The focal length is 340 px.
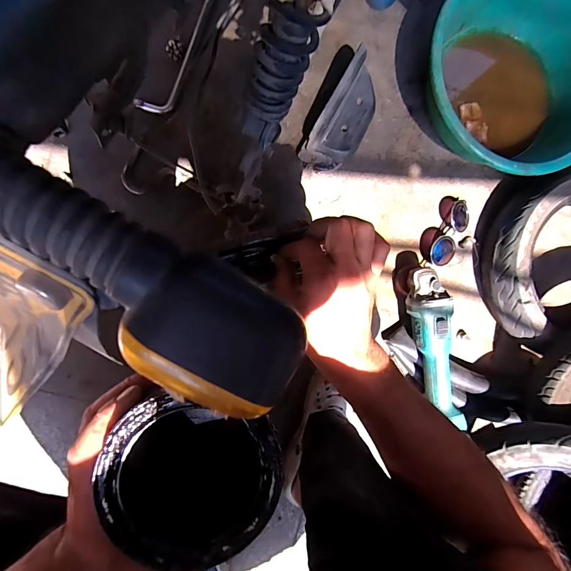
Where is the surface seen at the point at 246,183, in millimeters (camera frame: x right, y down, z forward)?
(-48, -125, 418)

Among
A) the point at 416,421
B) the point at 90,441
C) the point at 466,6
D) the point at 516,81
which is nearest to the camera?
the point at 90,441

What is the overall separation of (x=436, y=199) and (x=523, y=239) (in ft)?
0.55

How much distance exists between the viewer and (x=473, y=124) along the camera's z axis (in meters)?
0.68

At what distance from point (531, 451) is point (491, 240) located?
37.4cm

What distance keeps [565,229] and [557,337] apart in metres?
0.26

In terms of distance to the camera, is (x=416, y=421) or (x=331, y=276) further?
(x=416, y=421)

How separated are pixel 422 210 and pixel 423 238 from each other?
0.06 metres

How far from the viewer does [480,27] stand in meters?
0.68

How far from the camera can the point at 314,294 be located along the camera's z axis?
0.30m

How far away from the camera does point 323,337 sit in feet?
1.01

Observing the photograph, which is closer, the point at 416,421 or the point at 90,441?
the point at 90,441

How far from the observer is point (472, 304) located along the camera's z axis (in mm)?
693

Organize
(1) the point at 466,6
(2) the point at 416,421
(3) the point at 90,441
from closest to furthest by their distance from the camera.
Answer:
(3) the point at 90,441 → (2) the point at 416,421 → (1) the point at 466,6

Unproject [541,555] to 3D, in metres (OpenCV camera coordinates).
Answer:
(0.216, 0.227, 0.287)

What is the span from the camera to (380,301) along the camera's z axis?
66.8 centimetres

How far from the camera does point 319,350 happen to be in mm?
310

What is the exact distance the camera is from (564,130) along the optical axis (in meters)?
0.65

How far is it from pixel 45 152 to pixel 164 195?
8.21 inches

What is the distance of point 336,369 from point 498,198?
0.59 m

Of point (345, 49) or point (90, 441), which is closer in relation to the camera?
point (90, 441)

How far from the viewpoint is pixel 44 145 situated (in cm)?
57.8

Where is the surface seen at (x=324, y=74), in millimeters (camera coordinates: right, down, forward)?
(73, -398, 641)
